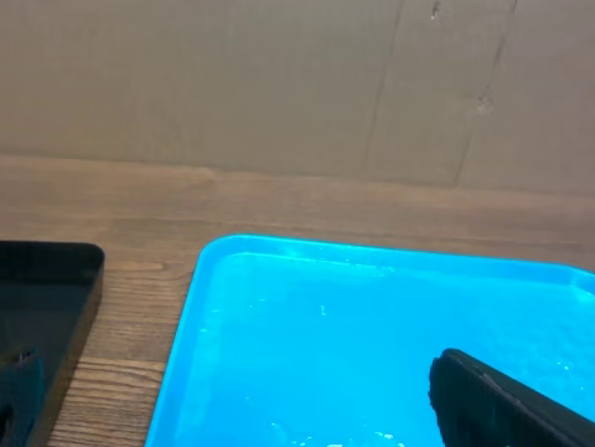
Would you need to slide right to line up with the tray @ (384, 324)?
yes
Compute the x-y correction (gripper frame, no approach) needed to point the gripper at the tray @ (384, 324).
Right: 5.0 in; down: 6.2 in.
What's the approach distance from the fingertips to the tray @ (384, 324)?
Approx. 7.9 in.
